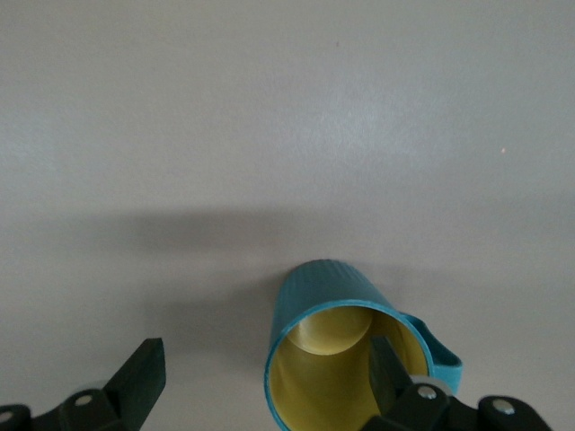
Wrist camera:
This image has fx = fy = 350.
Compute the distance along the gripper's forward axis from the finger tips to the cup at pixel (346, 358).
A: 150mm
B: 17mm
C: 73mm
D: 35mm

C

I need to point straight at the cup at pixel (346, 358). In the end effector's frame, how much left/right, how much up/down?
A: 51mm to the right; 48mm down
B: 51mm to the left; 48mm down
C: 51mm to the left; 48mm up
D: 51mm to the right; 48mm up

A

